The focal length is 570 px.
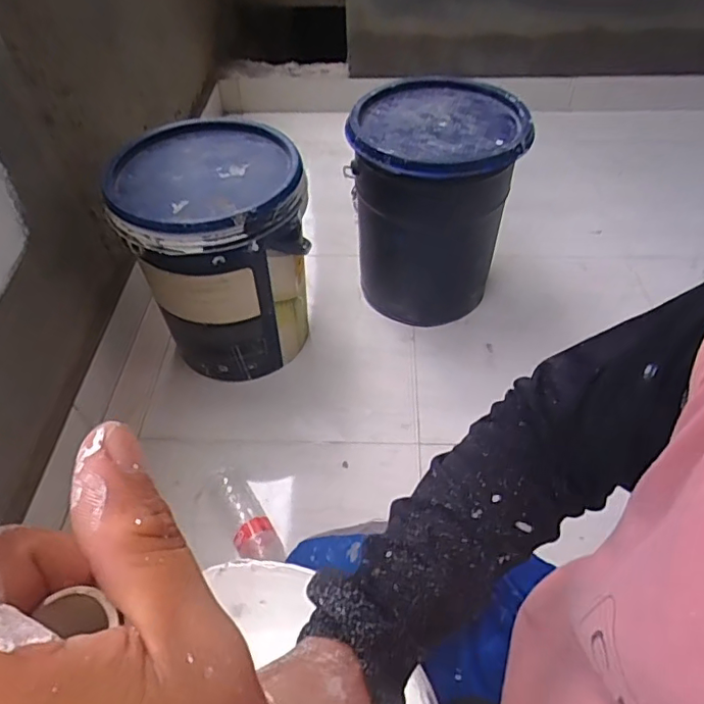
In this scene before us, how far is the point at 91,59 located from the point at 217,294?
1.611 feet

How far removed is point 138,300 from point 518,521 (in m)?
0.915

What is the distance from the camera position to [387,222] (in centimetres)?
97.1

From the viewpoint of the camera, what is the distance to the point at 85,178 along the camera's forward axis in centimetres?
99.3

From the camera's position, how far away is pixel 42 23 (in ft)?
2.830

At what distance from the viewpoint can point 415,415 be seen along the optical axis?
1013 millimetres

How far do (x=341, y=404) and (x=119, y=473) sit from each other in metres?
0.913

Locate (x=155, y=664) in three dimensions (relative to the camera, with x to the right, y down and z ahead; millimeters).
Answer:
(-40, 63, 115)

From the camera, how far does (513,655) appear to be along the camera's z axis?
445 millimetres

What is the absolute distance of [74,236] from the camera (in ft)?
3.091

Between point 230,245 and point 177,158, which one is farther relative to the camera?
point 177,158

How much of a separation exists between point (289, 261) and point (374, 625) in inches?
27.63

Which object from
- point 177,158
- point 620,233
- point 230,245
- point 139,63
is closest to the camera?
point 230,245

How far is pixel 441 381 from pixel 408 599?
0.770 meters

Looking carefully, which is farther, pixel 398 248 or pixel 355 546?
pixel 398 248

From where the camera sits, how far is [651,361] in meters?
0.305

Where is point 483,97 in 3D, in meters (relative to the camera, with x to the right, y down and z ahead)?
(0.227, -0.441, 0.987)

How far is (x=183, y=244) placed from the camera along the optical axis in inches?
31.81

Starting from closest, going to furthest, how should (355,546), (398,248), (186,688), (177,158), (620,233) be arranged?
(186,688) < (355,546) < (177,158) < (398,248) < (620,233)

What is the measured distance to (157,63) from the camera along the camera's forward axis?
1244 mm

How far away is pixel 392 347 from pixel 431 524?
79.3 cm

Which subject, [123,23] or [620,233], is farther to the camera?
[620,233]

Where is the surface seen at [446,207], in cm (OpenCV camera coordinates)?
(15.1, -23.0, 90.8)
